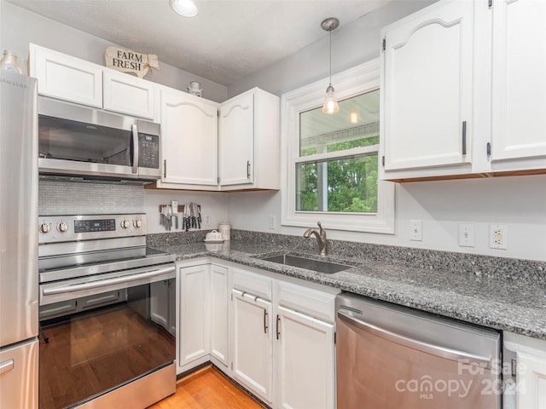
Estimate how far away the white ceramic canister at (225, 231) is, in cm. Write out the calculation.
Opposite edges: (225, 221), (224, 241)
Actual size ≈ 20.2 cm
Size in the image = √((225 − 224)² + (241 − 221)²) = 20 px
Focal length ≈ 270 px
Distance = focal length × actual size / size in the image = 270 × 20.2 / 20 = 272.7 cm
